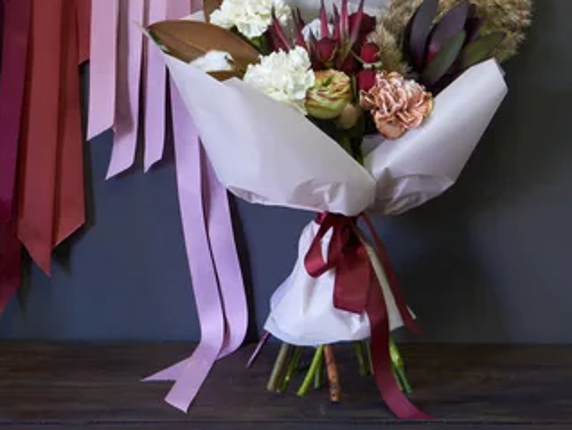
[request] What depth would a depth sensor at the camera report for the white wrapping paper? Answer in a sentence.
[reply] The z-distance from the camera to the white wrapping paper is 1.28 m.
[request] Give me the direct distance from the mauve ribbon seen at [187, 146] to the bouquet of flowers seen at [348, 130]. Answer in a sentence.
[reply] The Euclidean distance from the mauve ribbon seen at [187, 146] to the bouquet of flowers seen at [348, 130] measures 0.21 m.
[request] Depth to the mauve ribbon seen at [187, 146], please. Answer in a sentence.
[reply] Looking through the camera, the mauve ribbon seen at [187, 146] is about 1.47 m away.
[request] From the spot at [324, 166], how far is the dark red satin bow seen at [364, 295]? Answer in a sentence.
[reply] Taking depth into account, the spot at [324, 166] and the dark red satin bow seen at [364, 295] are 0.14 m apart.
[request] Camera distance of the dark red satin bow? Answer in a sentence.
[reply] The picture puts the dark red satin bow at a depth of 1.32 m.
